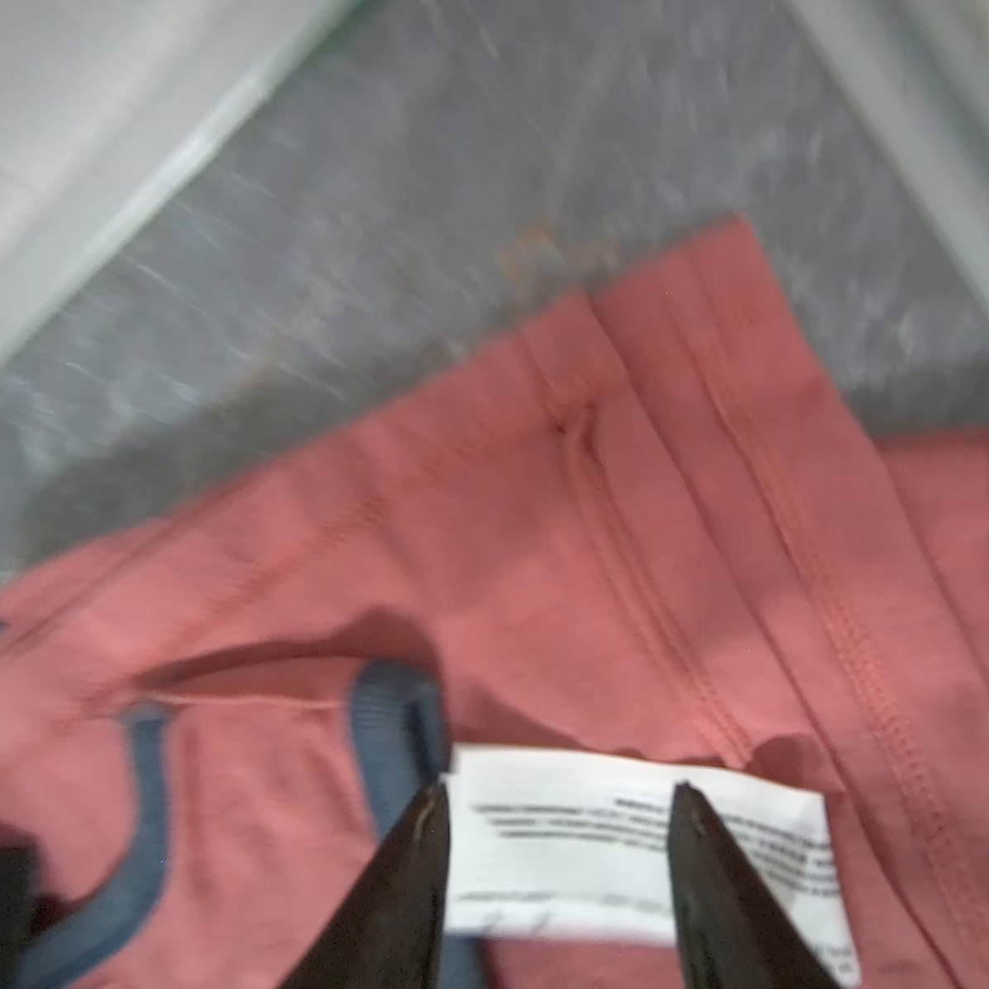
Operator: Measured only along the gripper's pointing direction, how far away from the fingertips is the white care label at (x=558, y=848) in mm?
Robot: 21 millimeters
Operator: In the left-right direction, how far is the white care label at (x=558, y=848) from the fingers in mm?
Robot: Left: 4 millimeters
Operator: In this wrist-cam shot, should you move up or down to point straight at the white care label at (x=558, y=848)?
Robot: Down
